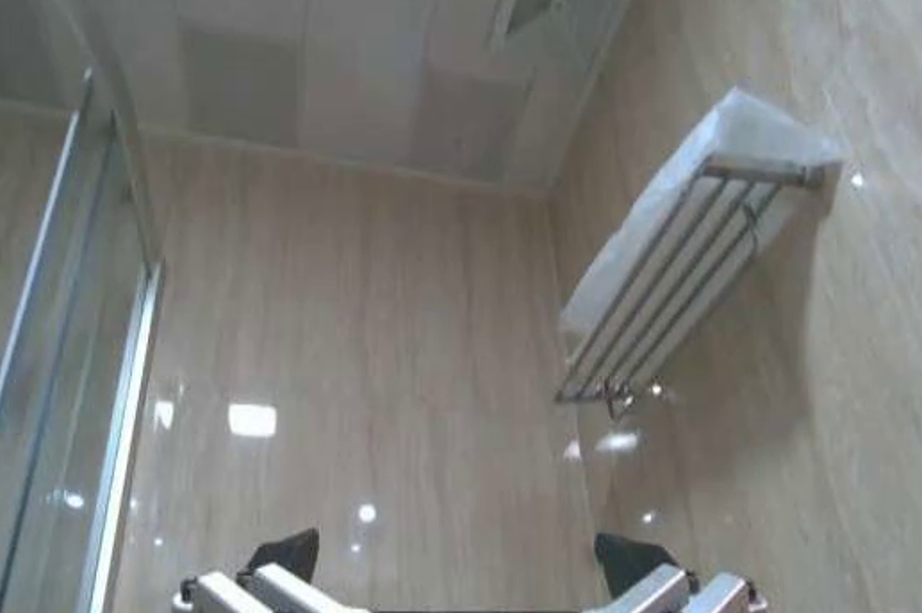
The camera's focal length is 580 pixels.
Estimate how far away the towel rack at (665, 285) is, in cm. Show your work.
Physical size: about 55.8 cm
Edge pixels: (566, 402), (772, 161)
Size in the image = sqrt((772 - 566)^2 + (402 - 161)^2) = 317 px
Distance from the camera = focal length * physical size / size in the image = 580 * 55.8 / 317 = 102.1 cm
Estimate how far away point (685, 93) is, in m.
1.19
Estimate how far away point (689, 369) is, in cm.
112.9
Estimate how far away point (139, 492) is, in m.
1.19
